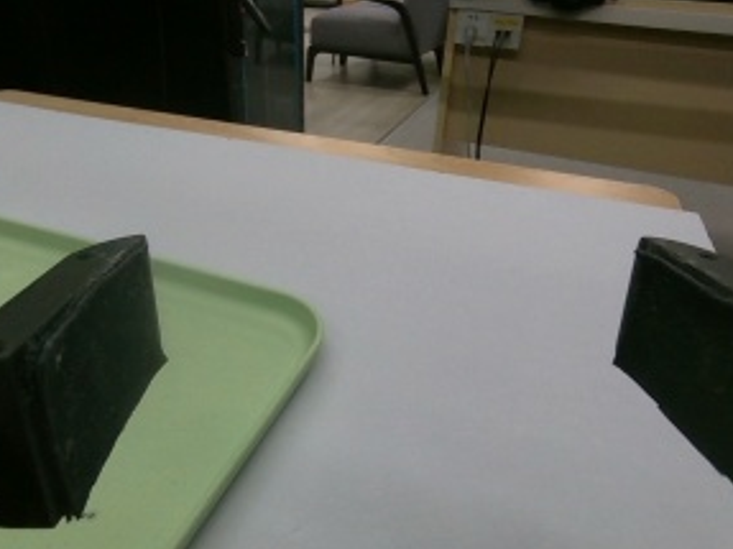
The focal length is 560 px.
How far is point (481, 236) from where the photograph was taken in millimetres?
370

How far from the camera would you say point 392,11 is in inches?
122.73

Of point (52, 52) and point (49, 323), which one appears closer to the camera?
point (49, 323)

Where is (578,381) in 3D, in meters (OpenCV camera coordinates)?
(0.096, 0.049, 0.251)

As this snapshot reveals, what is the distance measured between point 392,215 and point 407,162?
0.171 meters

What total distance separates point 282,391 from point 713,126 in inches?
56.82

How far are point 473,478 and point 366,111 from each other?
9.119 ft

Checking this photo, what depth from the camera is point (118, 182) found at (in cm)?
41.9

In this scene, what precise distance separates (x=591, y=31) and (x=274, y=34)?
0.990 meters

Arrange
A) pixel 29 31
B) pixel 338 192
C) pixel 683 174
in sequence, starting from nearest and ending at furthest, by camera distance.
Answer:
pixel 338 192 < pixel 29 31 < pixel 683 174

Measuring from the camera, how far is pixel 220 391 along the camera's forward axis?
23.4 centimetres

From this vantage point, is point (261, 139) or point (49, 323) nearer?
point (49, 323)

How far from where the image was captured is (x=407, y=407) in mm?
235

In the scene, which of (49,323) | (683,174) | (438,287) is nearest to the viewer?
(49,323)

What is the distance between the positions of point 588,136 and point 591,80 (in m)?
0.138

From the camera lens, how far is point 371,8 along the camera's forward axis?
3.150 meters

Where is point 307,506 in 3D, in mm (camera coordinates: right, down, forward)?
(-21, 82, 193)

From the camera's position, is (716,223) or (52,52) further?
(716,223)

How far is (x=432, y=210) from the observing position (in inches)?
15.89

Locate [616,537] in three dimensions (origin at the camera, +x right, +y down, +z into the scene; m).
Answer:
(0.084, 0.089, 0.186)

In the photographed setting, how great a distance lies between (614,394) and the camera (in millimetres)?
246

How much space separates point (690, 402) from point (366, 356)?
186 mm

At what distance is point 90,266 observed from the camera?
86mm
